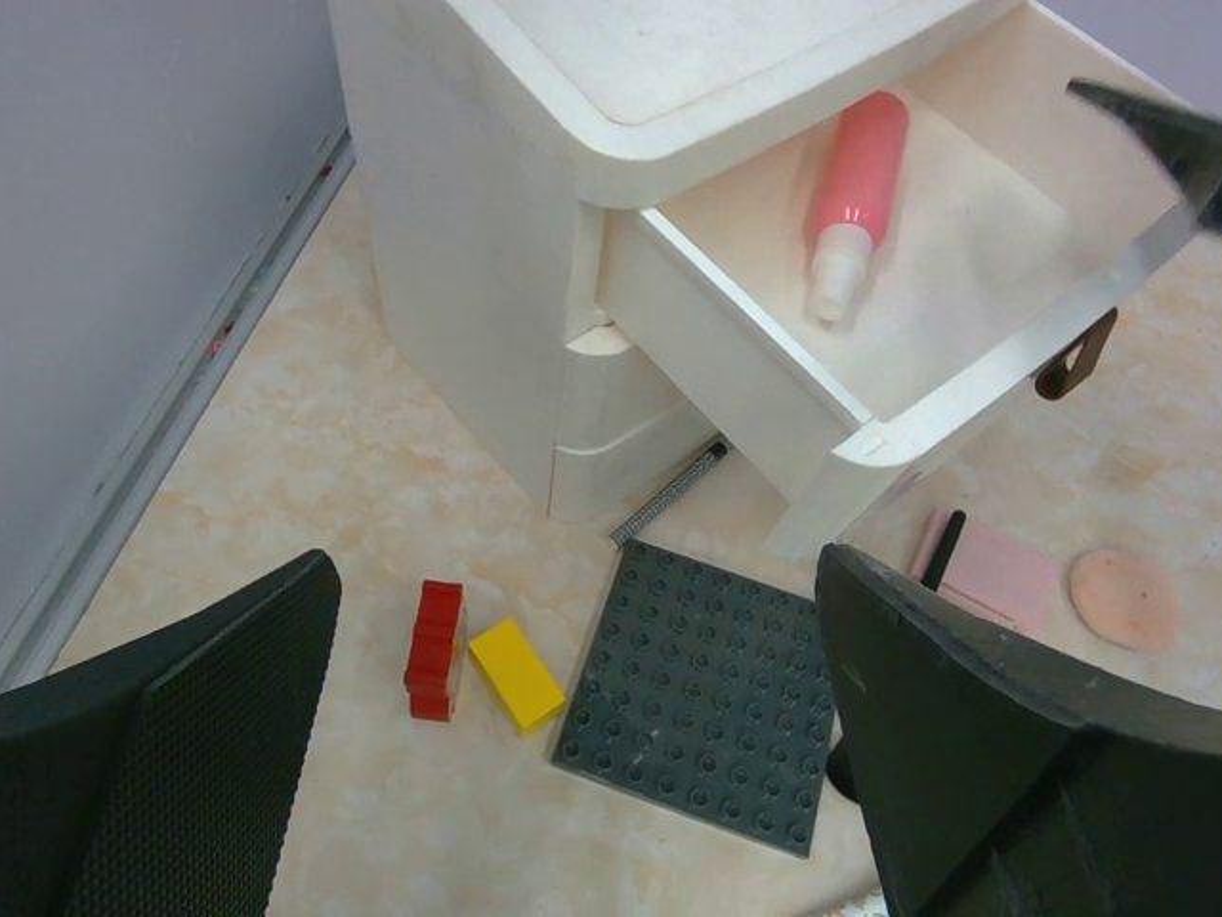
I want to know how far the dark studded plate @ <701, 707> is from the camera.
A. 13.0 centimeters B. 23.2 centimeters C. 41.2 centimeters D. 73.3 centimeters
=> C.
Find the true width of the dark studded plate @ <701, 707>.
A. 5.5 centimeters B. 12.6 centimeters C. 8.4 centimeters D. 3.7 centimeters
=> B.
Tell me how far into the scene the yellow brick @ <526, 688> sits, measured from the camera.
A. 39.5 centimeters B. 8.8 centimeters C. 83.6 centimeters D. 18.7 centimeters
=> A.
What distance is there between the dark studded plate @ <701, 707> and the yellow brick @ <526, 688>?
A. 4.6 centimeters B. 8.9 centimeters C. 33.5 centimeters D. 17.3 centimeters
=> B.
